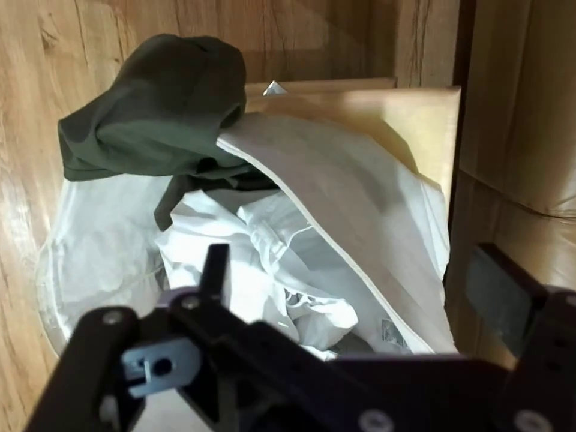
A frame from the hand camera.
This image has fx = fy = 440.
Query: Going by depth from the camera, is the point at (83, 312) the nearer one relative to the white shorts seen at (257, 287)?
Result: yes
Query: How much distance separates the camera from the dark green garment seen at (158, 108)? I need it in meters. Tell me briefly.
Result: 0.332 metres.
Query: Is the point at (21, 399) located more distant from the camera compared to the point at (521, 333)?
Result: yes
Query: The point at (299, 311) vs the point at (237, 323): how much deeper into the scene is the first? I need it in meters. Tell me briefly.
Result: Looks like 0.404 metres.
